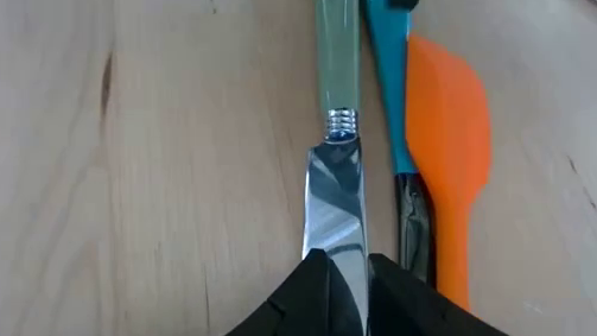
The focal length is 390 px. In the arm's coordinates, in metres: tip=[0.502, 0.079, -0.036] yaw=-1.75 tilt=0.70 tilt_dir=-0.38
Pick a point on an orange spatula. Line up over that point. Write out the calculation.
Orange spatula: pixel (446, 125)
Spot straight below the gripper: (349, 271)
Gap right in the image ~ 0.021 m
Gap up in the image ~ 0.034 m
Image right, in the arm's axes = (cos(yaw), sin(yaw)) = (cos(-1.75), sin(-1.75)) = (-0.178, -0.984)
Image up, in the arm's axes = (-sin(yaw), cos(yaw)) = (0.984, -0.178)
Move = gap right * image right + gap up * image up = 0.021 * (-0.178, -0.984) + 0.034 * (0.984, -0.178) = (0.030, -0.027) m
New position = tip + move = (0.502, 0.079) + (0.030, -0.027) = (0.532, 0.052) m
Distance to move = sqrt(0.030**2 + (-0.027)**2) = 0.040 m
Lined up before moving (within 0.02 m)? 0.040 >= 0.02, so no
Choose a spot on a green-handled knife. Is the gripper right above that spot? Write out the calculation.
Green-handled knife: pixel (338, 101)
Spot straight below the gripper: (349, 271)
Gap right in the image ~ -0.007 m
Gap up in the image ~ 0.039 m
Image right, in the arm's axes = (cos(yaw), sin(yaw)) = (cos(-1.75), sin(-1.75)) = (-0.178, -0.984)
Image up, in the arm's axes = (-sin(yaw), cos(yaw)) = (0.984, -0.178)
Move = gap right * image right + gap up * image up = -0.007 * (-0.178, -0.984) + 0.039 * (0.984, -0.178) = (0.040, 0.000) m
New position = tip + move = (0.502, 0.079) + (0.040, 0.000) = (0.542, 0.079) m
Distance to move = sqrt(0.040**2 + 0.000**2) = 0.040 m
Lined up (within 0.02 m)? 0.040 >= 0.02, so no
